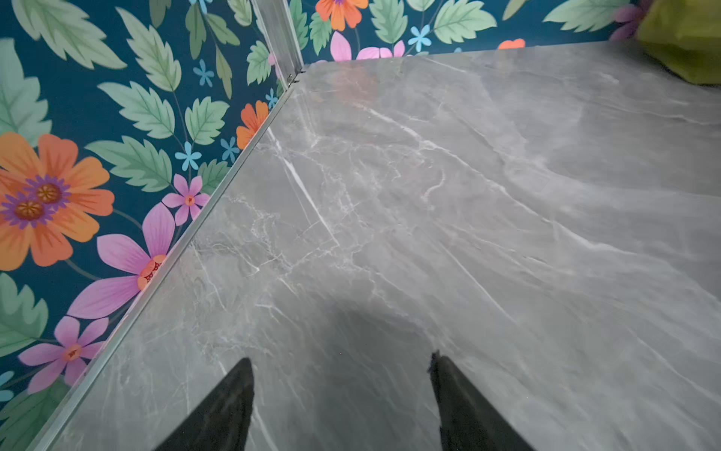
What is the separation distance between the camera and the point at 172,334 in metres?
0.192

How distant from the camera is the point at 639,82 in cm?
24.5

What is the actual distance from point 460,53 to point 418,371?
0.380 meters

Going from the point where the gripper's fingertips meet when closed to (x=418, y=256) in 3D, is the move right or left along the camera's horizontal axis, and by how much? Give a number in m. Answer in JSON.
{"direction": "right", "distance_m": 0.053}

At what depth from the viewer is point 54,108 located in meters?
0.208

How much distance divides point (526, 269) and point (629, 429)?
8.1 cm

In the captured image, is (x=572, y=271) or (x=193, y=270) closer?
(x=572, y=271)

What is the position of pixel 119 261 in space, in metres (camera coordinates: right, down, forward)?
(-0.237, 0.032, 0.262)

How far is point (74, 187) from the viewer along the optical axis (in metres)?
0.223

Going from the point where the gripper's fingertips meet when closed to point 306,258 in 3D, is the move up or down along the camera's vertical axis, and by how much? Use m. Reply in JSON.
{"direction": "up", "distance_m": 0.028}

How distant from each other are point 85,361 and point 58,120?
20.6cm

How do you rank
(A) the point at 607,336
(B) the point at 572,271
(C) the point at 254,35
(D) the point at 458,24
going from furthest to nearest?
1. (C) the point at 254,35
2. (D) the point at 458,24
3. (B) the point at 572,271
4. (A) the point at 607,336

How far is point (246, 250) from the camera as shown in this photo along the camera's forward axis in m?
0.224

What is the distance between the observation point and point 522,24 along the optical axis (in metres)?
0.333

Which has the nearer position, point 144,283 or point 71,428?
point 71,428

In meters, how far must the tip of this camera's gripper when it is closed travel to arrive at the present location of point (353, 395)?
0.067

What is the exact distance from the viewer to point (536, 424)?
0.409ft

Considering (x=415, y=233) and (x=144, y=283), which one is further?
(x=144, y=283)

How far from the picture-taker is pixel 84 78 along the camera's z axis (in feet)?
0.737

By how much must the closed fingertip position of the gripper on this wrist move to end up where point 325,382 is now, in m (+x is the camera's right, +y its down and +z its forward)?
(-0.013, 0.037, 0.059)

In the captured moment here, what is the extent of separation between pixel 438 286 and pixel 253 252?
0.153 metres

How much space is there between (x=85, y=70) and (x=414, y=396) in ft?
1.180

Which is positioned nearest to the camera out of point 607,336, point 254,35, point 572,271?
point 607,336

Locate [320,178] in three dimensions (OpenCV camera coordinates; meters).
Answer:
(-0.028, -0.048, 0.258)

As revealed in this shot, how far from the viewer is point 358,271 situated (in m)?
0.191

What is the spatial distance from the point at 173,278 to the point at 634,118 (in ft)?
1.398

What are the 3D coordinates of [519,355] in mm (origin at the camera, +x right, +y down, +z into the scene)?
(97, 67, 142)
